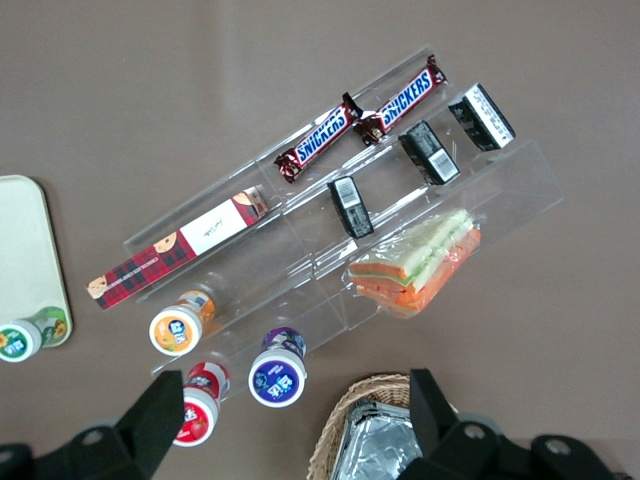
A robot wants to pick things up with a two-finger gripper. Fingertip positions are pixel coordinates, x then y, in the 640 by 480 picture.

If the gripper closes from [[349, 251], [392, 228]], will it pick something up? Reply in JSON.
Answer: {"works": false, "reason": "slips"}

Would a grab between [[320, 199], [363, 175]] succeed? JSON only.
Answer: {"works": true}

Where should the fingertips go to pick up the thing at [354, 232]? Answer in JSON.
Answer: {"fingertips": [[331, 214], [368, 197]]}

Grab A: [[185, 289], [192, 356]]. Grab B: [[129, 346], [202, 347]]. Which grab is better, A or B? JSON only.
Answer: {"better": "A", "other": "slips"}

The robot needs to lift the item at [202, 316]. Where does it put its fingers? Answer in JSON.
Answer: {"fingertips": [[160, 301], [207, 344]]}

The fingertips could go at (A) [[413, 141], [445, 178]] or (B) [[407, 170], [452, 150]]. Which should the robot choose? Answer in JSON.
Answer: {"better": "B", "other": "too_narrow"}

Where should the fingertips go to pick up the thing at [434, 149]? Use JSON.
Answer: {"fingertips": [[408, 168], [443, 141]]}

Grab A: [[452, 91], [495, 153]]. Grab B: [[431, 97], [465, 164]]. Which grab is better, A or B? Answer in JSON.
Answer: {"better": "A", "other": "misses"}

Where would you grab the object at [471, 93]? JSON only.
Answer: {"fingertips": [[453, 128], [504, 108]]}

